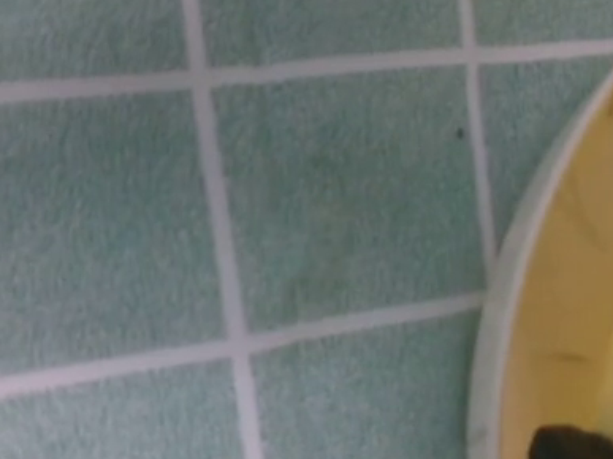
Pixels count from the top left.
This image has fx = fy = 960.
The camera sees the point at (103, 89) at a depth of 16.1 centimeters.
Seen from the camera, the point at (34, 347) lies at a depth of 15.4 centimeters.
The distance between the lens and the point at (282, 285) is 17.4 centimeters.
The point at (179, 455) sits 16.6 centimeters from the camera.
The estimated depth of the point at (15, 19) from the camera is 15.7 centimeters.
